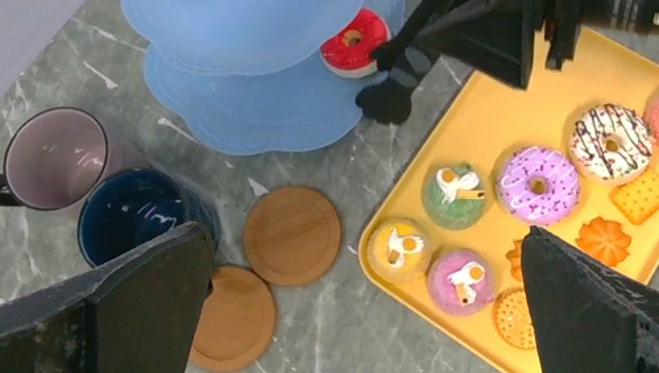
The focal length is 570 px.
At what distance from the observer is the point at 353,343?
491 mm

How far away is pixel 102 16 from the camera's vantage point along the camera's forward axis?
61.8 cm

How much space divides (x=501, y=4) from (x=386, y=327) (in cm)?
29.4

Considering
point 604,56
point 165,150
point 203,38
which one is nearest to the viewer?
point 203,38

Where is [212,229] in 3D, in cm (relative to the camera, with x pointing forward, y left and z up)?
(51.8, 10.1, -3.8)

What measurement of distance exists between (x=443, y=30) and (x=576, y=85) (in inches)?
8.78

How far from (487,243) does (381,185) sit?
10.8 centimetres

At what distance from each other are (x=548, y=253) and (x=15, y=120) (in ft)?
2.00

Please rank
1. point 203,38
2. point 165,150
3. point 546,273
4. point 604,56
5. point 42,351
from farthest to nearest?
point 165,150
point 604,56
point 203,38
point 546,273
point 42,351

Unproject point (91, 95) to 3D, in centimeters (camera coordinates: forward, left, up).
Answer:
(59.6, 23.8, 9.2)

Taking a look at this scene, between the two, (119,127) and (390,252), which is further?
(119,127)

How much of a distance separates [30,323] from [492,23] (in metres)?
0.30

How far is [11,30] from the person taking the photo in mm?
587

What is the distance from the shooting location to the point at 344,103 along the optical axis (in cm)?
53.7

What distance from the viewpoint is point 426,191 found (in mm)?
493

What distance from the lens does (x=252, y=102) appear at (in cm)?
54.9

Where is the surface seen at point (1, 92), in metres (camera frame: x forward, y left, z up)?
(0.614, 0.335, 0.097)

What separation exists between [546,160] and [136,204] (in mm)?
354

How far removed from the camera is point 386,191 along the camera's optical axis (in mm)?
518

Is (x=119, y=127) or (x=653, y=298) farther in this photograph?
(x=119, y=127)

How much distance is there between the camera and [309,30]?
1.466 ft

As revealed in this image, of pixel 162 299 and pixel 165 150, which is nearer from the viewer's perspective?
pixel 162 299

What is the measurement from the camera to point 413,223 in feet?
1.59
